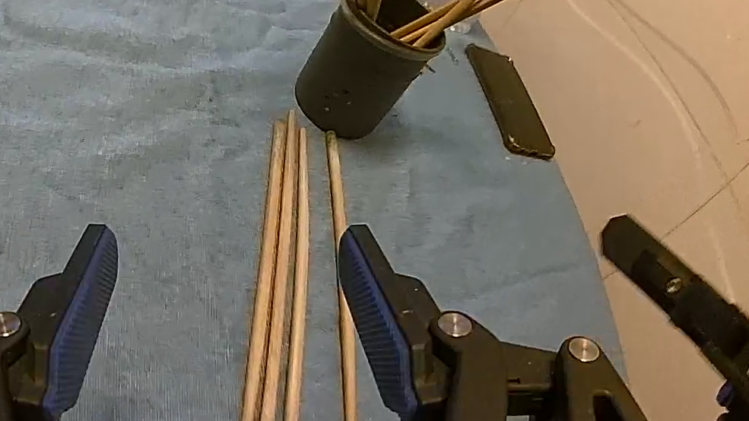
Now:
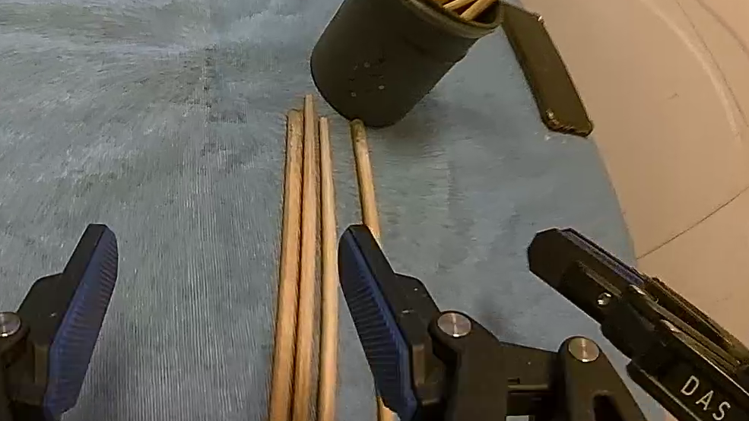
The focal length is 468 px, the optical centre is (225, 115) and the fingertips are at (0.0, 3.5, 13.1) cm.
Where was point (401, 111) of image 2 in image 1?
[369, 127]
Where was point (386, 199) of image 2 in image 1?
[352, 192]
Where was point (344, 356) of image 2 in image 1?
[313, 306]
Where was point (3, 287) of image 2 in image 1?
[49, 229]
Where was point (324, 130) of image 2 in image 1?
[303, 137]
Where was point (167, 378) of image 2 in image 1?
[169, 307]
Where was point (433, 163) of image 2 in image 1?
[395, 169]
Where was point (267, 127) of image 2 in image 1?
[257, 131]
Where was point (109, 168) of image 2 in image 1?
[134, 150]
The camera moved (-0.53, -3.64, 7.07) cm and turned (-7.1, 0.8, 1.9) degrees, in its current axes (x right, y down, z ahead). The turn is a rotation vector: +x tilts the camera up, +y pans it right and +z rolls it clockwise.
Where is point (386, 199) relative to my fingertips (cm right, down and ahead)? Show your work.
Match in image 1: (352, 192)
Lens distortion: small
Without the rotation = (352, 192) rotated by (7.1, -0.8, -1.9) degrees = (345, 129)
Parallax in y = 129 - 199 = -70 px
Pixels from centre = 129 - 115 = 14 px
Depth = (focal length * move down - pixels from centre * move ahead) / parallax = (468 * (-3.64) - 14 * 7.07) / (-70) = (-1703.52 - 98.98) / (-70) = -1802.5 / (-70) = 25.8 cm
Right of the camera ~ 9.4 cm
Down from the camera ~ 4.9 cm
From the fingertips = (right, down, depth) - fingertips = (9.4, 4.9, 25.8) - (0.0, 3.5, 13.1) = (9.4, 1.4, 12.7) cm
Between the fingers? no
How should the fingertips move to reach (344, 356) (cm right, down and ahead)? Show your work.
Match in image 1: (313, 306)
Lens distortion: too large to triangulate
Depth ~ 19.2 cm
Right of the camera ~ 5.5 cm
Down from the camera ~ 11.2 cm
From the fingertips = (right, down, depth) - fingertips = (5.5, 11.2, 19.2) - (0.0, 3.5, 13.1) = (5.5, 7.7, 6.1) cm
Between the fingers? no
